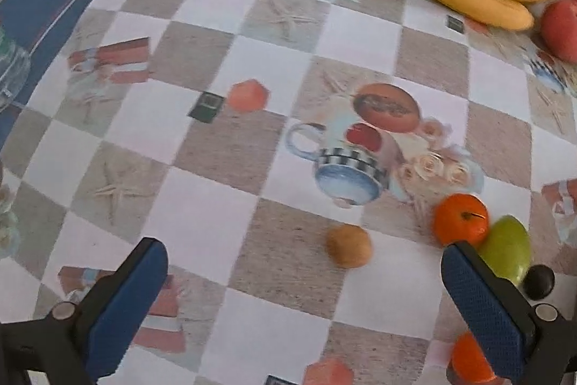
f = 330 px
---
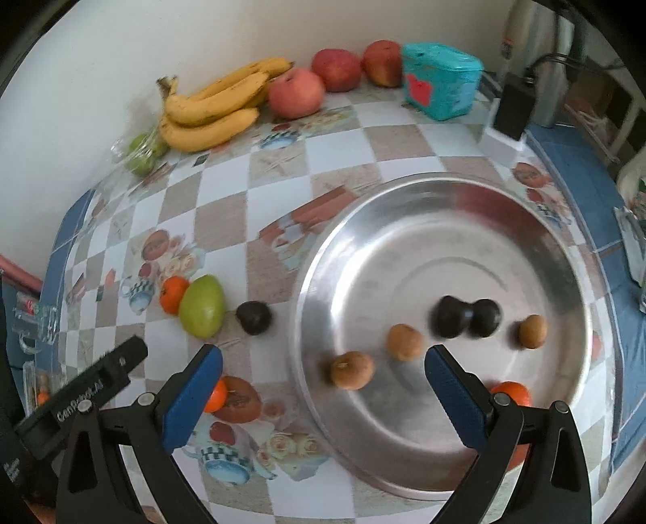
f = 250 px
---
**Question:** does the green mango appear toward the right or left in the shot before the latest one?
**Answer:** right

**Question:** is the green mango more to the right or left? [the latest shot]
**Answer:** left

